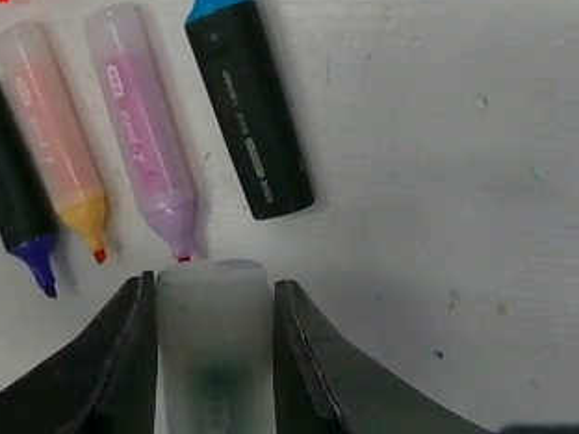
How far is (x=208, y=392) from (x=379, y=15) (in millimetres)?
139

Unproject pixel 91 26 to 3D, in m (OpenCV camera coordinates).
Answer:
(-0.074, -0.071, 0.266)

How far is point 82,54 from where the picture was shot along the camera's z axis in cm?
28.6

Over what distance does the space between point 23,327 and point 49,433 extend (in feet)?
0.94

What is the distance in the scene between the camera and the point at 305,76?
0.25 metres

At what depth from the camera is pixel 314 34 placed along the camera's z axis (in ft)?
0.80

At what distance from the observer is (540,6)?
21.4 centimetres

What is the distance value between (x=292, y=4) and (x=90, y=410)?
0.19 m

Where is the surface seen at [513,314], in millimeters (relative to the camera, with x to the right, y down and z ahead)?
(70, 30, 239)

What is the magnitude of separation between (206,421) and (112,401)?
6.4 centimetres

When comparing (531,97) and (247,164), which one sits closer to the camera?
(531,97)

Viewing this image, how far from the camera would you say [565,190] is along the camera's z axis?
0.733 feet

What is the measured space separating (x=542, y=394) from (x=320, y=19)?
0.14 m

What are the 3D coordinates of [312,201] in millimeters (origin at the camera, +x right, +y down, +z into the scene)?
(7, -6, 253)

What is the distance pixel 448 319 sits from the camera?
0.817ft

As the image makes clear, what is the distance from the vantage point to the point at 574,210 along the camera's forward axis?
22.4 cm

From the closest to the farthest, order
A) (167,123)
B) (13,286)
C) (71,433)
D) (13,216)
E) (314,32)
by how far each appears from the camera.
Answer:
(71,433)
(314,32)
(167,123)
(13,216)
(13,286)

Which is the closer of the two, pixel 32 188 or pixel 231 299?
pixel 231 299

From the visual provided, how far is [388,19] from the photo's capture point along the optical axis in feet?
0.76

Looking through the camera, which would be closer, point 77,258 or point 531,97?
point 531,97

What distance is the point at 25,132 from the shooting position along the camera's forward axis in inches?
12.15

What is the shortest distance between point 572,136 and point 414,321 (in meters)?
0.08

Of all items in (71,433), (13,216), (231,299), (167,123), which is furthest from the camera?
(13,216)
